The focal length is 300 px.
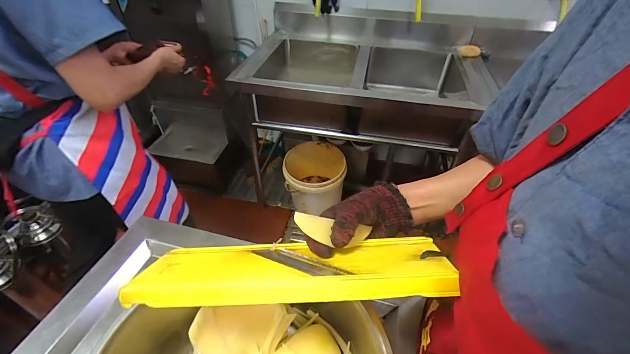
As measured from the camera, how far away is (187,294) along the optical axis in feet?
0.968

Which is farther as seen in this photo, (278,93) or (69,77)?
(278,93)

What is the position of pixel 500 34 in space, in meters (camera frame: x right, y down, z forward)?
(0.899, -0.691, 1.448)

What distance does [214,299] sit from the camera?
0.973 feet

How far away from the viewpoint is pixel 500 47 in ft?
4.762

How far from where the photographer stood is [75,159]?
2.090 feet

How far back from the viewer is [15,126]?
0.597 m

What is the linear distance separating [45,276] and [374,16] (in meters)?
2.113

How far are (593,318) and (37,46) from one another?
77.3 centimetres

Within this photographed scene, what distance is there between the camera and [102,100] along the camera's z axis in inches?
24.38

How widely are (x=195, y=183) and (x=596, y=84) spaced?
76.54 inches

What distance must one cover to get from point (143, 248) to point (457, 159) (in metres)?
1.149

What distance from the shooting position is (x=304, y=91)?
117.7cm

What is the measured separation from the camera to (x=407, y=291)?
0.286 metres

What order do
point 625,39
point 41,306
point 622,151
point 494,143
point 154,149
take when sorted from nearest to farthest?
1. point 622,151
2. point 625,39
3. point 494,143
4. point 41,306
5. point 154,149

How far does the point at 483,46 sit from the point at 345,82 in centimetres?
81.0

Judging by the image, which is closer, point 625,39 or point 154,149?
point 625,39

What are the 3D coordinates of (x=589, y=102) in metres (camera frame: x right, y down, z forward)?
(0.172, -0.046, 0.187)

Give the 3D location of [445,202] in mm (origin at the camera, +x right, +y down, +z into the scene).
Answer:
(169, 33, 386)

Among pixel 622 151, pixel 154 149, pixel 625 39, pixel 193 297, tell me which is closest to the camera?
pixel 622 151

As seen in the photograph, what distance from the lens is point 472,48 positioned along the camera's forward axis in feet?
4.712

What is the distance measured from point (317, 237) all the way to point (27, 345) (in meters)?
0.472
